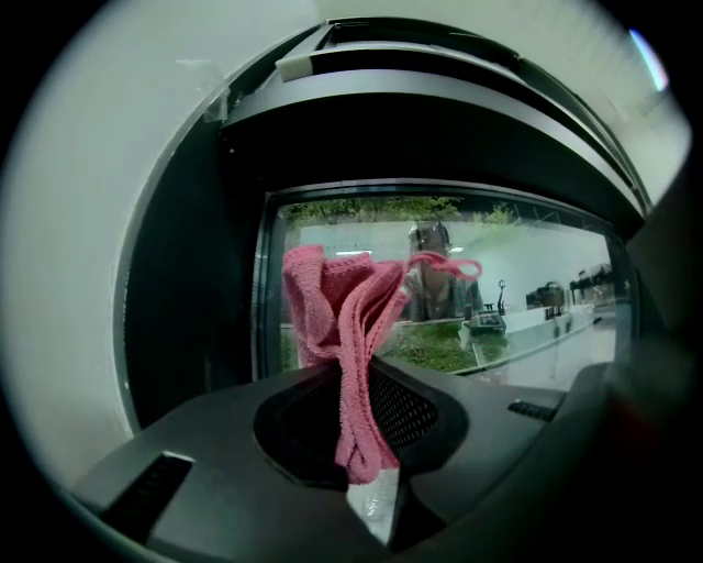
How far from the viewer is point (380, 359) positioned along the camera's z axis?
0.313 feet

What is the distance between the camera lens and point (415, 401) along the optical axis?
5.7 cm

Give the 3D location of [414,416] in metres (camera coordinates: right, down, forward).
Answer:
(0.026, 0.058, 0.056)

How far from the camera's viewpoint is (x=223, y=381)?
99mm

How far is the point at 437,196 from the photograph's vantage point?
0.530ft

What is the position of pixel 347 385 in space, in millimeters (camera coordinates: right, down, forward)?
(-3, 61, 85)

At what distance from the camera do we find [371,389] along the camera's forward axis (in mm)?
90

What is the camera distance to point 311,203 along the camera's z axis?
175mm

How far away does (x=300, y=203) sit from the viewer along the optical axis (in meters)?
0.17

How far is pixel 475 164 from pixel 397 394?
0.19 meters

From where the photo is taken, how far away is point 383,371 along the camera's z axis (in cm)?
8.0

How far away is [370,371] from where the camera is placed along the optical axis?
0.300ft

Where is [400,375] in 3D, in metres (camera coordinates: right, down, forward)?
(0.023, 0.046, 0.071)
